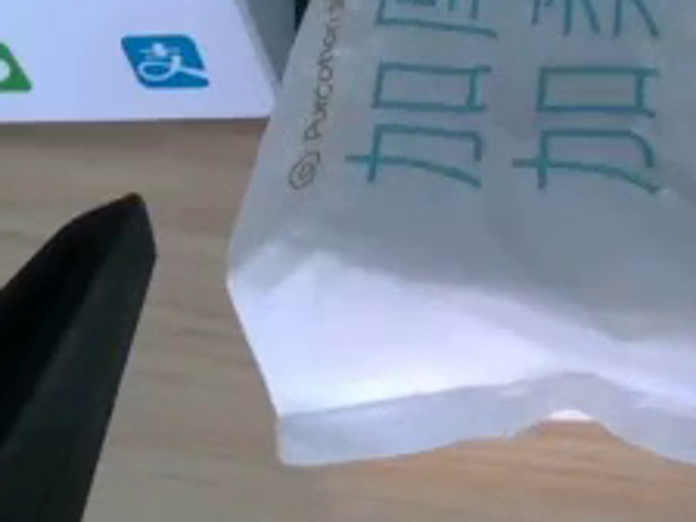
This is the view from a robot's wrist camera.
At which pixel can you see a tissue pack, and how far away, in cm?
(560, 144), 17.1 cm
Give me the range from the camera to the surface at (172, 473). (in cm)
23.2
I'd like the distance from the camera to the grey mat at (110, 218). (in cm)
Not in view
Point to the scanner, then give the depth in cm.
Not in this picture
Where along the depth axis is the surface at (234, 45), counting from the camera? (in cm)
24.1
